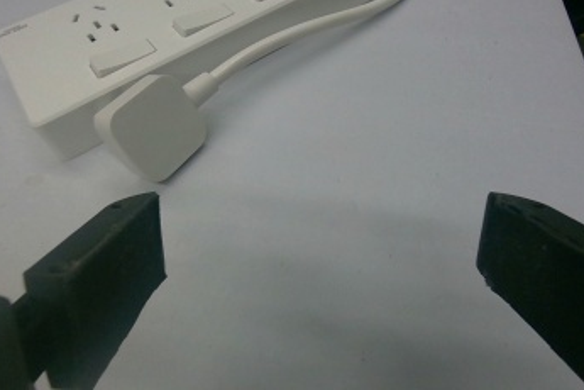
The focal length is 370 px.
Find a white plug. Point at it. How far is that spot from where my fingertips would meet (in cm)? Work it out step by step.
Where the fingertips would meet: at (314, 214), depth ≈ 11.2 cm
White plug: at (151, 126), depth ≈ 15.0 cm
Ahead = object depth - fingertip depth = 15.0 - 11.2 = 3.8 cm
Right of the fingertips ≈ -6.4 cm
Down from the fingertips ≈ -3.3 cm
Distance = sqrt(ahead^2 + right^2 + down^2) = sqrt(3.8^2 + (-6.4)^2 + (-3.3)^2) = 8.1 cm
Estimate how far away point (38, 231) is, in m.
0.16
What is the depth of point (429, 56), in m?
0.21
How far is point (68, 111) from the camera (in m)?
0.16
